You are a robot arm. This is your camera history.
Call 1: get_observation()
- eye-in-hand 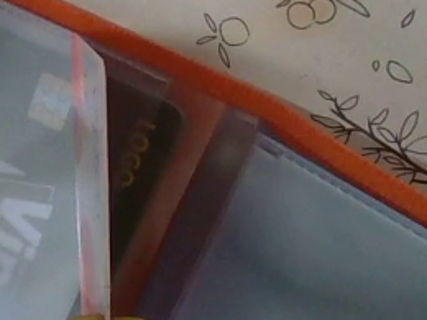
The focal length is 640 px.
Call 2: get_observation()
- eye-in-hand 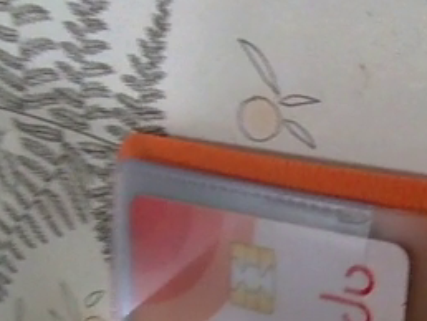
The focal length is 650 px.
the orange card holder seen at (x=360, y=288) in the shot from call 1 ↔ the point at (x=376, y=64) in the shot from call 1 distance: 4.0 centimeters
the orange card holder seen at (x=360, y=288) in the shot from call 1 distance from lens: 12.0 centimeters
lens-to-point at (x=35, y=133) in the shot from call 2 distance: 15.0 centimeters
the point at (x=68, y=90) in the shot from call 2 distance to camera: 14.2 centimeters
